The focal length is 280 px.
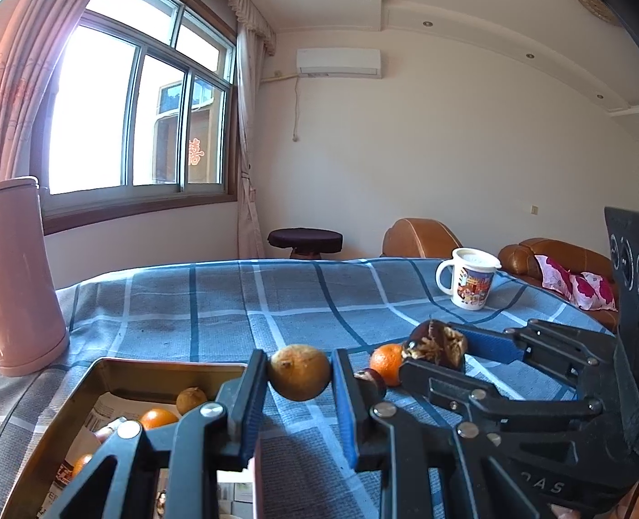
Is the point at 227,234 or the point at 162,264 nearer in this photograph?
the point at 162,264

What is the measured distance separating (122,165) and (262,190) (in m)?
1.563

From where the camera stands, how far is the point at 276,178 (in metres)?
2.570

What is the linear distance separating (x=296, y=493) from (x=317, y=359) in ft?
0.376

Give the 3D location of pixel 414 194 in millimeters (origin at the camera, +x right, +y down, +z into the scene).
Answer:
(878, -609, 2430)

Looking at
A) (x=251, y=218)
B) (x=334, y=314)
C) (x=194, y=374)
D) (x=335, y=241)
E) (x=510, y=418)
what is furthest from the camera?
(x=251, y=218)

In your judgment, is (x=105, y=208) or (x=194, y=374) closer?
(x=194, y=374)

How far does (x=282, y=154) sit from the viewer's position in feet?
8.261

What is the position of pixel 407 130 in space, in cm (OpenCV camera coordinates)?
(82.5, -120.9, 230.0)

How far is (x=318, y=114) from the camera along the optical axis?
2384mm

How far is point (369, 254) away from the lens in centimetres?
261.4

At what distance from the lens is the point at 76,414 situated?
12.4cm

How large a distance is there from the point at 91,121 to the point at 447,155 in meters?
2.683

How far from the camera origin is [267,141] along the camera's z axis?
8.207ft

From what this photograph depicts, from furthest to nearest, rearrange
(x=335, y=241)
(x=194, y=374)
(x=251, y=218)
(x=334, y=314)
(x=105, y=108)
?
(x=251, y=218) > (x=335, y=241) > (x=105, y=108) > (x=334, y=314) > (x=194, y=374)

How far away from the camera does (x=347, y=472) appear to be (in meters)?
0.152

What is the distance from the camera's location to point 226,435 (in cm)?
6.5

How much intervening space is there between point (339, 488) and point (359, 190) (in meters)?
2.515

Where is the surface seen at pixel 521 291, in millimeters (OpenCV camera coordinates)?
(418, 52, 458)

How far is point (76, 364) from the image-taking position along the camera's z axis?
208mm

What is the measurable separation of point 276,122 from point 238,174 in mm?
665

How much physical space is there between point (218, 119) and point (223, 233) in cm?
101.7

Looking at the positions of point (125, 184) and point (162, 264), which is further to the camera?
point (162, 264)
